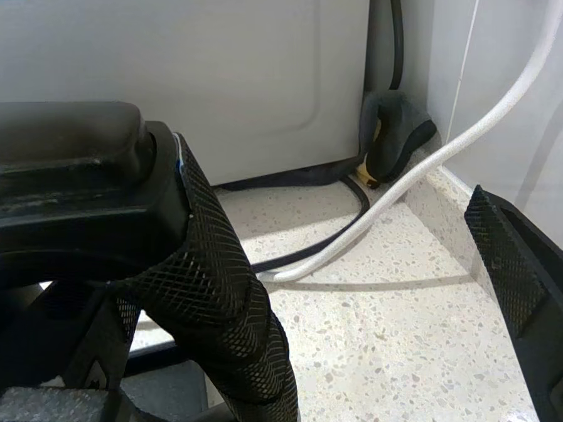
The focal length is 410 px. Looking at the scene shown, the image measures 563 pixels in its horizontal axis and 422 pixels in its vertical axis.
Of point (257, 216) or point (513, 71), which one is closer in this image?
point (513, 71)

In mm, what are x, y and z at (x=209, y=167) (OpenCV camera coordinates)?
(-57, -34, 321)

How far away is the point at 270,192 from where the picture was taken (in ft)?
1.133

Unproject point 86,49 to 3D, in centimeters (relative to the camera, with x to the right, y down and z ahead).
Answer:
(-11.8, -9.8, 24.7)

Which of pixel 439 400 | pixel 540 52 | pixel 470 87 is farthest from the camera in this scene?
pixel 470 87

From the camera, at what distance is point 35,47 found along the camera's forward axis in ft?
0.786

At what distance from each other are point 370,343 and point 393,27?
0.221m

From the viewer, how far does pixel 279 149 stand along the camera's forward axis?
0.329 meters

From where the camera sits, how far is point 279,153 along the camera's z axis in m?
0.331

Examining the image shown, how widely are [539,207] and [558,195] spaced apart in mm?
16

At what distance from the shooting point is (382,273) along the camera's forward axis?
0.916 ft

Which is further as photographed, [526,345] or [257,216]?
[257,216]

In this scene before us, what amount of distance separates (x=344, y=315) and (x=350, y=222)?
8.4 cm

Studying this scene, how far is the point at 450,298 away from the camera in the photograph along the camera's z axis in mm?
260

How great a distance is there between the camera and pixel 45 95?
25.7 centimetres

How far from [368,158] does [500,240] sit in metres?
0.252

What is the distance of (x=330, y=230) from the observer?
1.014 ft

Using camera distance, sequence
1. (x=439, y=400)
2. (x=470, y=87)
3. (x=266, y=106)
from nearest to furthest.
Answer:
(x=439, y=400) < (x=470, y=87) < (x=266, y=106)

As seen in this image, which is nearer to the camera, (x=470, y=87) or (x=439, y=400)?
(x=439, y=400)

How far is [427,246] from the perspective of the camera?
29.7 cm

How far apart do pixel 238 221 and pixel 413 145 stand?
0.146 meters

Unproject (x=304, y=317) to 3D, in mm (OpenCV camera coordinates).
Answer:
(14, 67, 253)

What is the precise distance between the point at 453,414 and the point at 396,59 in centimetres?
23.8
